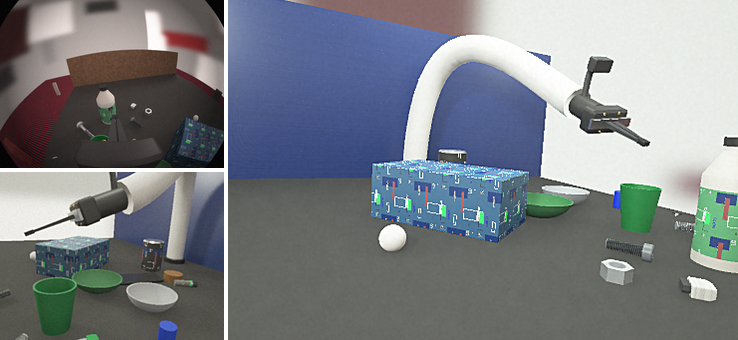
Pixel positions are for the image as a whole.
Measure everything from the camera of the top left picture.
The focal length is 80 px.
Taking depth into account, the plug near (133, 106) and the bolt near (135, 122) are 107 mm apart.
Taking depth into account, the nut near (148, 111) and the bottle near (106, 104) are 236 mm apart.
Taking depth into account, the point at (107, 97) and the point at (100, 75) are 442 mm apart.
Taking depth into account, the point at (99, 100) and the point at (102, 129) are 142 mm apart.
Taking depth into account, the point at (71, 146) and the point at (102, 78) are 578 mm apart.
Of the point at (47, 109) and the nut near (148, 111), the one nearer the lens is the nut near (148, 111).
